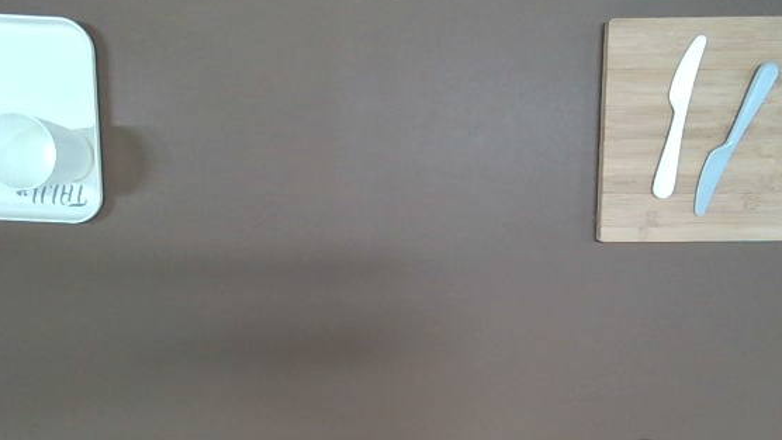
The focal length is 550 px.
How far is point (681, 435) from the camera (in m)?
0.66
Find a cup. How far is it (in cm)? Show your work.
Pixel: (24, 152)
Edge pixels: (34, 117), (34, 187)
Size in pixels = 187 − 117 = 70 px
Physical size ≈ 7.2 cm
Depth = focal length × physical size ÷ size in pixels = 550 × 7.2 ÷ 70 = 56.6 cm
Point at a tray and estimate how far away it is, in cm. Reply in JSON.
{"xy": [34, 62], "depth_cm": 58.5}
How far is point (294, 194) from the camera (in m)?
0.61
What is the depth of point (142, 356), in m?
0.65
